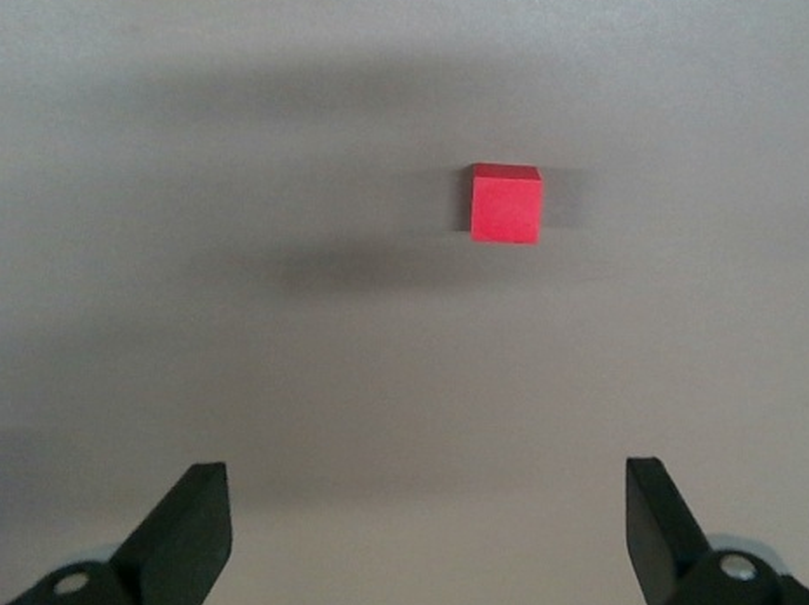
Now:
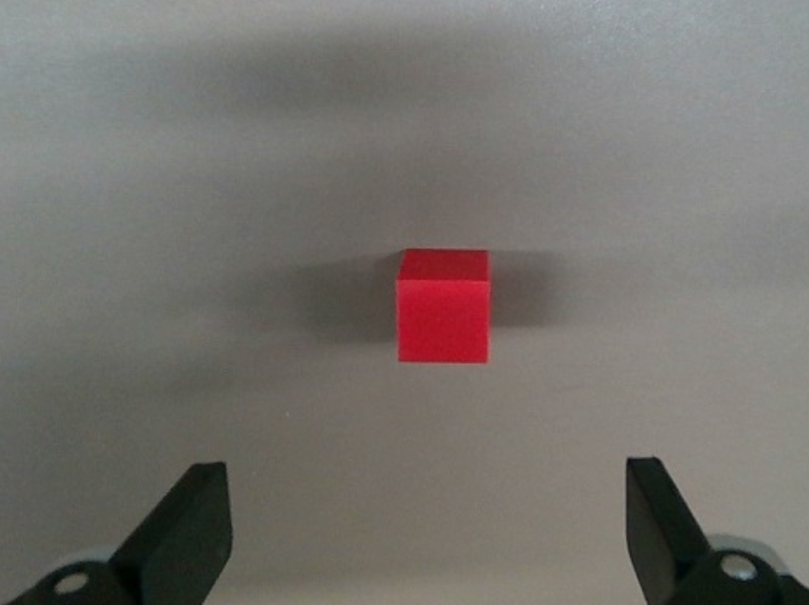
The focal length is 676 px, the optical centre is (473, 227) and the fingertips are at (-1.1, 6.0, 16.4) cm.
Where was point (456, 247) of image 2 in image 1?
[512, 163]
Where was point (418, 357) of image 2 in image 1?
[485, 236]
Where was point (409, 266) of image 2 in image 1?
[481, 171]
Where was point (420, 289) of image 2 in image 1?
[490, 184]
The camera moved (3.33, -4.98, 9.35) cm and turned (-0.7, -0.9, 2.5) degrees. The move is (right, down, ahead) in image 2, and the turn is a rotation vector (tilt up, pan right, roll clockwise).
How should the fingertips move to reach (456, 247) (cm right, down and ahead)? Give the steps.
In image 1: (512, 163)
Lens distortion: small
With the camera's turn undone = (512, 163) rotated by (0.7, 0.9, -2.5) degrees = (520, 153)
Shift in y = 153 - 247 = -94 px
Pixels from centre = 153 - 227 = -74 px
Depth = (focal length × move down - pixels from centre × move ahead) / shift = (676 × (-4.98) - (-74) × 9.35) / (-94) = (-3366.48 - (-691.9)) / (-94) = -2674.58 / (-94) = 28.5 cm
Right of the camera = (x - centre x) × depth / focal length = (456 - 473) × 28.5 / 676 = -0.7 cm
Down from the camera = (y - centre y) × depth / focal length = (247 - 227) × 28.5 / 676 = 0.8 cm
Offset = (right, down, depth) - fingertips = (-0.7, 0.8, 28.5) - (-1.1, 6.0, 16.4) = (0.4, -5.2, 12.1) cm
Between the fingers? no
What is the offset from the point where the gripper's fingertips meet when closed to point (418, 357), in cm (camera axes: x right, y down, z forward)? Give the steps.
In image 1: (485, 236)
Lens distortion: small
With the camera's turn undone = (485, 236) rotated by (0.7, 0.9, -2.5) degrees = (496, 227)
Shift in y = 227 - 357 = -130 px
Pixels from centre = 227 - 227 = 0 px
Depth = (focal length × move down - pixels from centre × move ahead) / shift = (676 × (-4.98) - 0 × 9.35) / (-130) = (-3366.48 - 0) / (-130) = -3366.48 / (-130) = 25.9 cm
Right of the camera = (x - centre x) × depth / focal length = (418 - 473) × 25.9 / 676 = -2.1 cm
Down from the camera = (y - centre y) × depth / focal length = (357 - 227) × 25.9 / 676 = 5.0 cm
Offset = (right, down, depth) - fingertips = (-2.1, 5.0, 25.9) - (-1.1, 6.0, 16.4) = (-1.0, -1.0, 9.5) cm
Between the fingers? no
